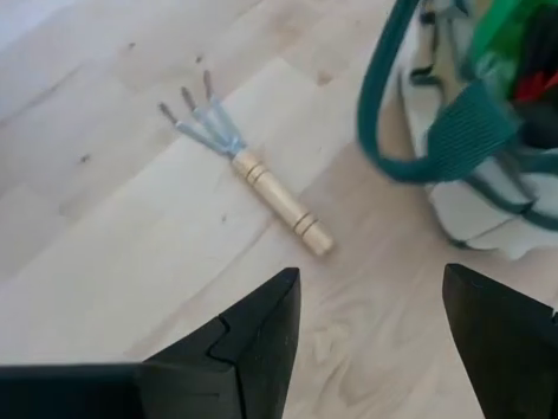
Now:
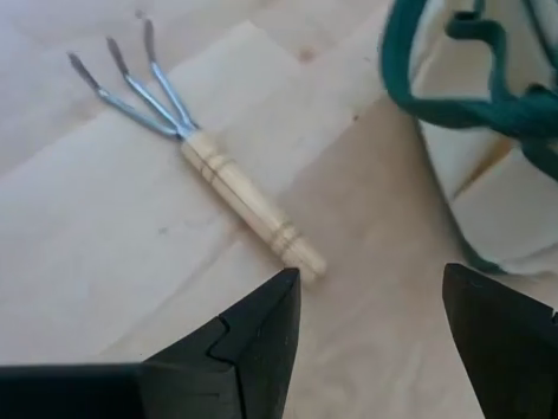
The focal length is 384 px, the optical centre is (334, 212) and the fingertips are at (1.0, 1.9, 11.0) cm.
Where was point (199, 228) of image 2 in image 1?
[245, 219]
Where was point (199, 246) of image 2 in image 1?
[245, 231]
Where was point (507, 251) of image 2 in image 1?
[464, 233]
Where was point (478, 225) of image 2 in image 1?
[449, 211]
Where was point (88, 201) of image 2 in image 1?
[172, 202]
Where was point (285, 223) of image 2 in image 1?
[305, 214]
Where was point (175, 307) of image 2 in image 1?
[231, 272]
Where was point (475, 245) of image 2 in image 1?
[448, 227]
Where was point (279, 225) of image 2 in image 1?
[301, 216]
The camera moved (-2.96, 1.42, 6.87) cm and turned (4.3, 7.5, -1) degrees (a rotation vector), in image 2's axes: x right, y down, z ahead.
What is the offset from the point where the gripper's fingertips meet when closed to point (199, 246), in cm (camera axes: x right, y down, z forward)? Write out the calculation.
Same point in image 1: (245, 231)
Lens distortion: small
Without the rotation = (245, 231) rotated by (-4.3, -7.5, 1) degrees = (189, 259)
Shift in y = 259 − 246 = 13 px
Pixels from centre = 259 − 212 = 47 px
Depth = (focal length × move down − pixels from centre × move ahead) / shift = (384 × 1.42 − 47 × 6.87) / 13 = (545.28 − 322.89) / 13 = 222.39 / 13 = 17.1 cm
Right of the camera = (x − centre x) × depth / focal length = (199 − 334) × 17.1 / 384 = -6.0 cm
Down from the camera = (y − centre y) × depth / focal length = (246 − 212) × 17.1 / 384 = 1.5 cm
From the fingertips = (right, down, depth) − fingertips = (-6.0, 1.5, 17.1) − (1.0, 1.9, 11.0) = (-7.0, -0.4, 6.1) cm
If I closed now, would that point be between the fingertips? no
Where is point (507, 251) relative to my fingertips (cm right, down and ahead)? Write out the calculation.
Same point in image 1: (464, 233)
Lens distortion: small
Without the rotation = (464, 233) rotated by (-4.3, -7.5, 1) degrees = (410, 263)
Shift in x = 410 − 507 = -97 px
Pixels from centre = 410 − 334 = 76 px
Depth = (focal length × move right − pixels from centre × move ahead) / shift = (384 × (-2.96) − 76 × 6.87) / (-97) = (-1136.64 − 522.12) / (-97) = -1658.76 / (-97) = 17.1 cm
Right of the camera = (x − centre x) × depth / focal length = (507 − 334) × 17.1 / 384 = 7.7 cm
Down from the camera = (y − centre y) × depth / focal length = (251 − 212) × 17.1 / 384 = 1.7 cm
From the fingertips = (right, down, depth) − fingertips = (7.7, 1.7, 17.1) − (1.0, 1.9, 11.0) = (6.7, -0.2, 6.1) cm
If I closed now, would that point be between the fingertips? no
